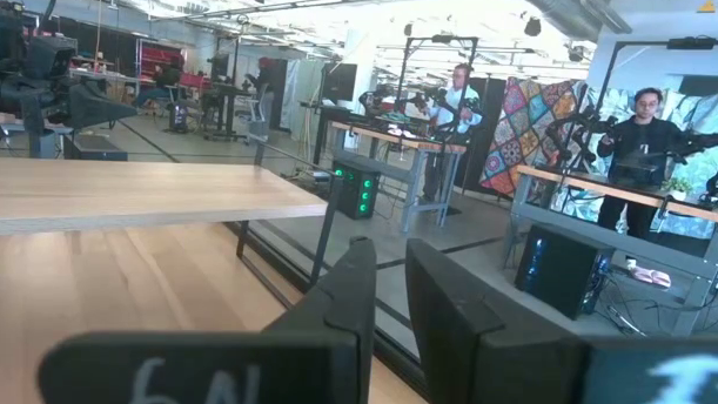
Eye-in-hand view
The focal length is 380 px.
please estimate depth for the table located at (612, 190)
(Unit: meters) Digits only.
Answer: 2.38
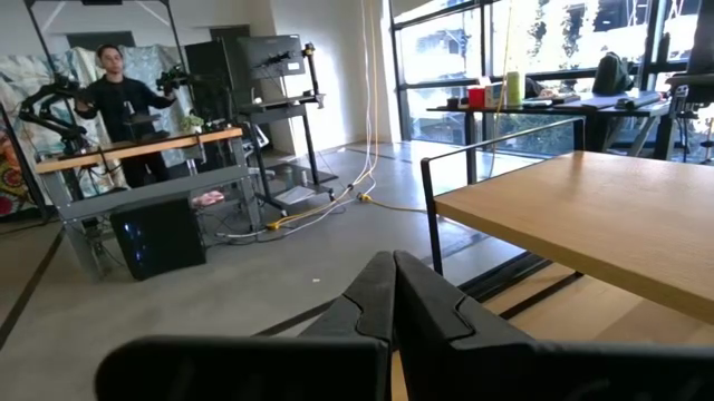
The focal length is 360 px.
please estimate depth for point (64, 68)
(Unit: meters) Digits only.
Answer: 2.75
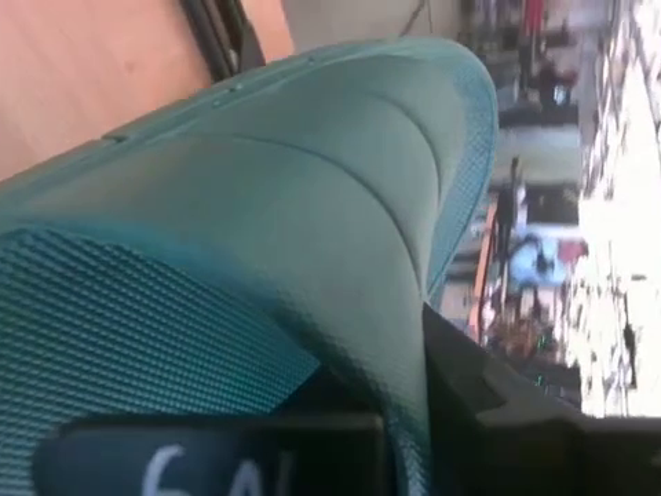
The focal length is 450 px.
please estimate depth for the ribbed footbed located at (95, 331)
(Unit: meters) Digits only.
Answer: 0.09
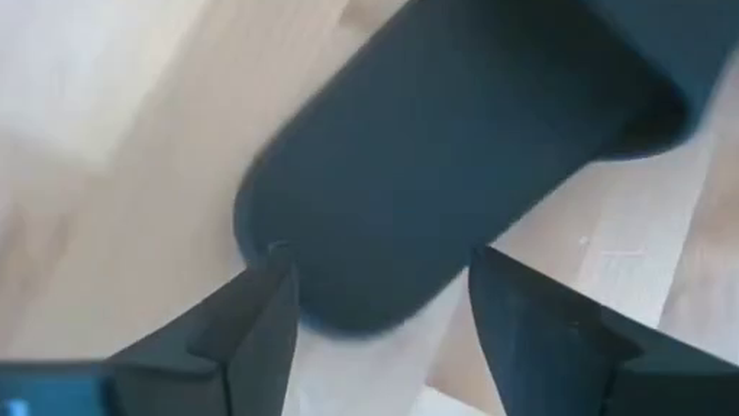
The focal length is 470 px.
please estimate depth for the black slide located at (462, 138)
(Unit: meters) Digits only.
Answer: 0.19
